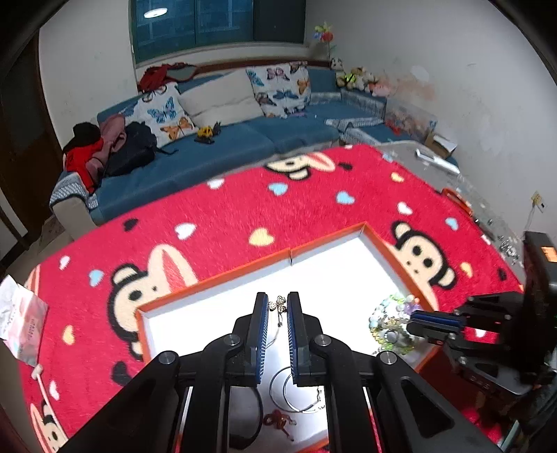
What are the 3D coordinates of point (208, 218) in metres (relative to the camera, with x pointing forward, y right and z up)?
(0.307, -0.105, 0.035)

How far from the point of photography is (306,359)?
68mm

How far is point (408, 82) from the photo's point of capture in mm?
1279

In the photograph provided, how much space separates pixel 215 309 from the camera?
220mm

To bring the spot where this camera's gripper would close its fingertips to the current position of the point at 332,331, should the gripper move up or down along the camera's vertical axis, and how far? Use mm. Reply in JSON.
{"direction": "down", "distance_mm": 61}

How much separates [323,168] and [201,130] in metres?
1.151

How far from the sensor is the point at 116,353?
0.571ft

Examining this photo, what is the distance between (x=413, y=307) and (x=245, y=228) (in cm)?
24.8

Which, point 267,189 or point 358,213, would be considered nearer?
point 358,213

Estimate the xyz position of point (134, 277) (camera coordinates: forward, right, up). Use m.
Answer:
(0.240, -0.196, -0.047)

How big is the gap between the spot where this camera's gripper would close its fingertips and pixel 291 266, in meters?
0.130

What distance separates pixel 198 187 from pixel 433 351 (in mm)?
442

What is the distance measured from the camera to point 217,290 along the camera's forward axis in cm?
22.5

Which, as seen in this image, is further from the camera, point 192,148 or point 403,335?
point 192,148

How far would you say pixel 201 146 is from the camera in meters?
1.143

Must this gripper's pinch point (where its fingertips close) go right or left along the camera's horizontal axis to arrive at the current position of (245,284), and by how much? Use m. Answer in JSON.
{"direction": "left", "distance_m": 0.038}

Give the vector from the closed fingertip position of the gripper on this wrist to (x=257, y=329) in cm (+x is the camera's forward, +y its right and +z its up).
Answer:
(-4.7, -0.8, -0.2)

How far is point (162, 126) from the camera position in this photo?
1145mm

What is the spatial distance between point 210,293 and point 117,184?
112.4 centimetres

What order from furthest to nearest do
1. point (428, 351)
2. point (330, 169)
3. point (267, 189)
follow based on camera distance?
point (330, 169) > point (267, 189) > point (428, 351)

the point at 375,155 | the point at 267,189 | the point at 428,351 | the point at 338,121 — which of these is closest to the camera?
the point at 428,351

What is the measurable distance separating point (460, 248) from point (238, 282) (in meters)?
0.379

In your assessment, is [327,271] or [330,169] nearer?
[327,271]

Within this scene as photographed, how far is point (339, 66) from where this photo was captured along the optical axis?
1692mm

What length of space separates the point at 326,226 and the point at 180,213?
0.746ft

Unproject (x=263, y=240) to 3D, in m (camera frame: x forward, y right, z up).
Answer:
(0.285, -0.020, 0.002)

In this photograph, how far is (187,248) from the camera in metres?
0.273
